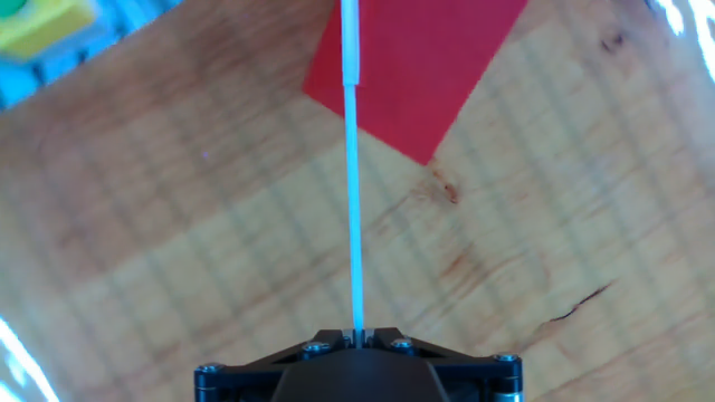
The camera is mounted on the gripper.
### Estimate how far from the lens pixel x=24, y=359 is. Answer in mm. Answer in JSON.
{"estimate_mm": 434}

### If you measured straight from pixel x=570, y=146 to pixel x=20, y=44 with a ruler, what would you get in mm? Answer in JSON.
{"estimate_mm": 439}

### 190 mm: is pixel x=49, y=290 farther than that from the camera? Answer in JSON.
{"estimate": true}

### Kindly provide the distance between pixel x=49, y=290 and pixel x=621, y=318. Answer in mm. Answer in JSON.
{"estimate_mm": 486}

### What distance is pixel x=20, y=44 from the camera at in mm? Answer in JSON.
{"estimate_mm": 381}

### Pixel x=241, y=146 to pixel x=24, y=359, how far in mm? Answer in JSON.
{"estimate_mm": 264}

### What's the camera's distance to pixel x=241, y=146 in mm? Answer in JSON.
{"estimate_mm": 421}

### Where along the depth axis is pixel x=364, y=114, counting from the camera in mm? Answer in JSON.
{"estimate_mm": 418}

